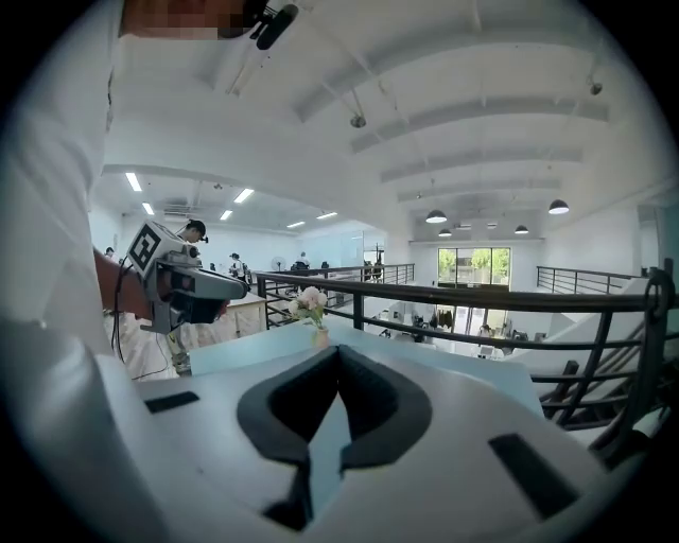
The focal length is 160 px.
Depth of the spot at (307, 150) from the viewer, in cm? 246.6 cm
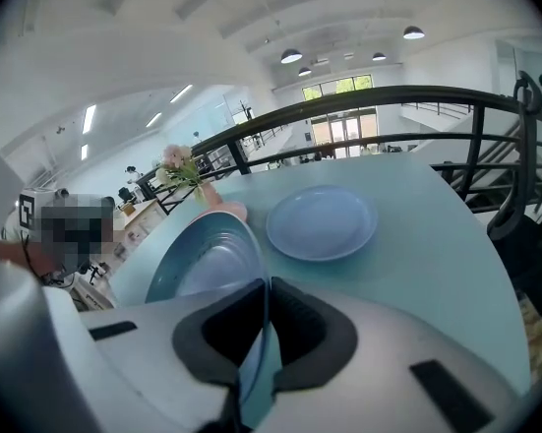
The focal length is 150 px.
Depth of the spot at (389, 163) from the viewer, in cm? 44.6 cm
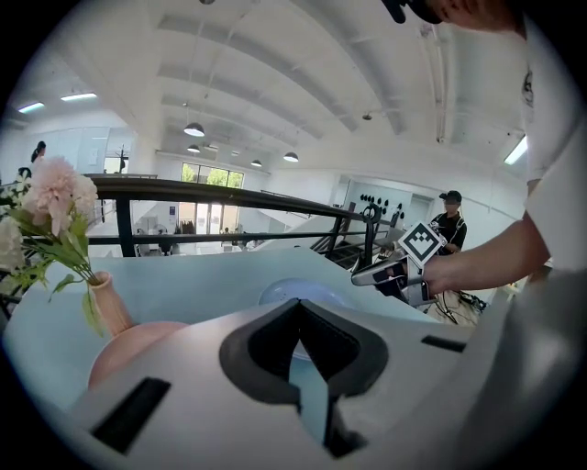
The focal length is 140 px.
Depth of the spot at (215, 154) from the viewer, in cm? 541.9 cm
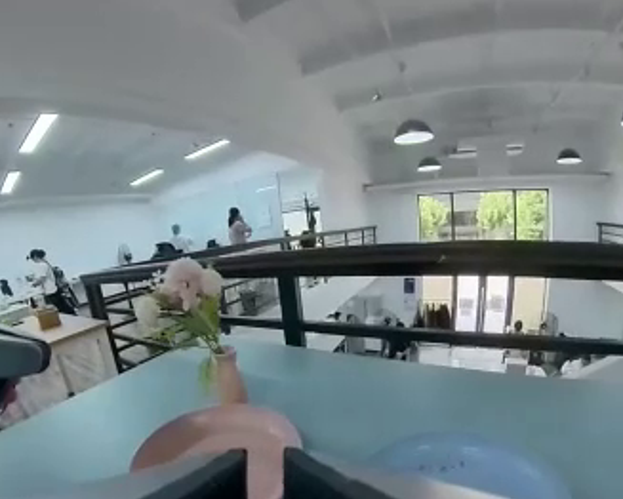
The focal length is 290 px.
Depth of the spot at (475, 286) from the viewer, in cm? 663.7 cm
